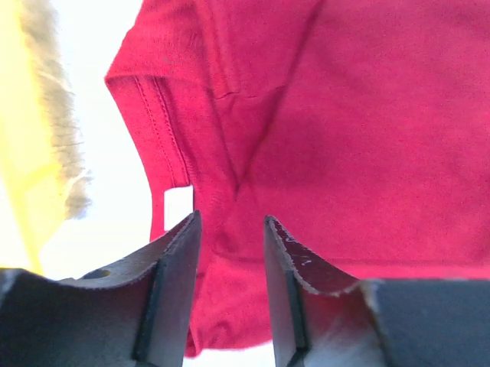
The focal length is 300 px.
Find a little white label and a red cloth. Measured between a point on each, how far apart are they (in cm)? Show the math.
Little white label: pixel (178, 198), depth ≈ 19.5 cm
Red cloth: pixel (332, 116), depth ≈ 17.8 cm
Gap across the image ≈ 10.8 cm
Depth gap = 19.5 - 17.8 = 1.7 cm
Total distance = √(gap across the image² + depth gap²) = √(10.8² + 1.7²) = 10.9 cm
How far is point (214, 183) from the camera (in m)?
0.190
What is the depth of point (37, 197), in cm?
16.4
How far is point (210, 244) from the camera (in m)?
0.206
